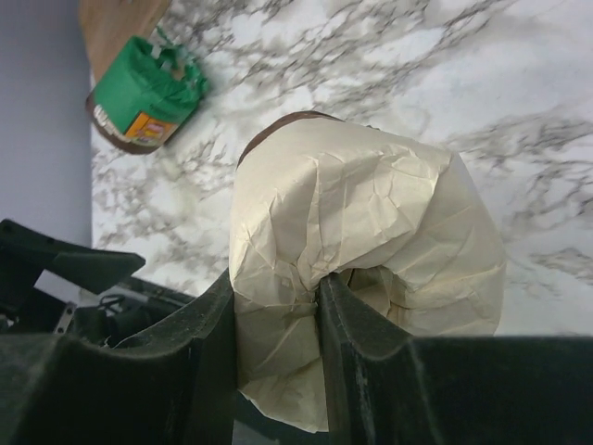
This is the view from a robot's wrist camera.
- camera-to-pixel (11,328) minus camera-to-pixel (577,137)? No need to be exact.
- 4 cm.
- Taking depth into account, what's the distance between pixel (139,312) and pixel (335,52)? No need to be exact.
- 49 cm.
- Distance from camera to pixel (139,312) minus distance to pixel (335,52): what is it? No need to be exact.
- 22 cm.
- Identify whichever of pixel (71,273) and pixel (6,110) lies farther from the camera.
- Pixel (6,110).
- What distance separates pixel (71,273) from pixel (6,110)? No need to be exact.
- 55 cm.
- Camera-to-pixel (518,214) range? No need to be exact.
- 28 cm.
